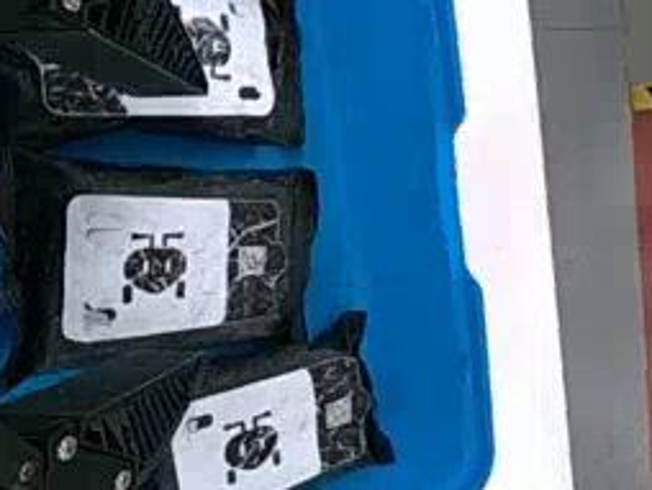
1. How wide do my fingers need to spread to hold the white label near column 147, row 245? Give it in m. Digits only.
0.063
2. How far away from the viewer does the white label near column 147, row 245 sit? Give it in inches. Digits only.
8.5
